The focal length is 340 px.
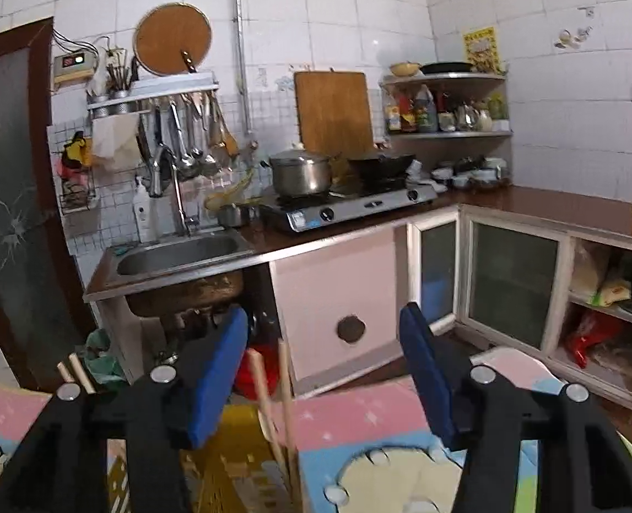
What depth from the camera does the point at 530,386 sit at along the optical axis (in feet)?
1.157

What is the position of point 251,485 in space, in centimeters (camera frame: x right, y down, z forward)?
(-5.4, 19.5, 23.4)

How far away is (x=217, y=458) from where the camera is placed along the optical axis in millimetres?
228

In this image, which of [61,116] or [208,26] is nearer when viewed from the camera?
[61,116]

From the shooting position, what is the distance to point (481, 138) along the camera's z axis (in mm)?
1814

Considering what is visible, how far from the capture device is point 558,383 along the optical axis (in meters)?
0.332

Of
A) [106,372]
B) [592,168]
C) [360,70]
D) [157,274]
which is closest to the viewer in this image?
[157,274]

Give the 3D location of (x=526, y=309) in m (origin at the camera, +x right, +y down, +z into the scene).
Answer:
(0.904, 0.253, 1.257)

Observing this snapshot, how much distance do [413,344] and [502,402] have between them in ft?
0.129

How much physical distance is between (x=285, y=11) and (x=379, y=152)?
899mm

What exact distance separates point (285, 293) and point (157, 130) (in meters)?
0.875

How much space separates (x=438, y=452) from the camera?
311mm

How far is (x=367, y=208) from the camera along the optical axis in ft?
4.266

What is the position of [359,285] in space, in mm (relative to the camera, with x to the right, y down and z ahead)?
(175, 118, 1368)

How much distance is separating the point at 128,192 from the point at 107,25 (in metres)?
0.806

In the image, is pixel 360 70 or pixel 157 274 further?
pixel 360 70

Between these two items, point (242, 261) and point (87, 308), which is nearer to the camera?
point (242, 261)

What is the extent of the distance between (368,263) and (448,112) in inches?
41.31

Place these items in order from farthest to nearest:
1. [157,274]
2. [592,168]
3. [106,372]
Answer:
1. [592,168]
2. [106,372]
3. [157,274]

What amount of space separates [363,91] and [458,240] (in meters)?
0.953

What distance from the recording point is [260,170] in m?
1.545

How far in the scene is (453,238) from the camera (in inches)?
58.36

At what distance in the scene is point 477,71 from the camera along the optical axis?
1.634 meters
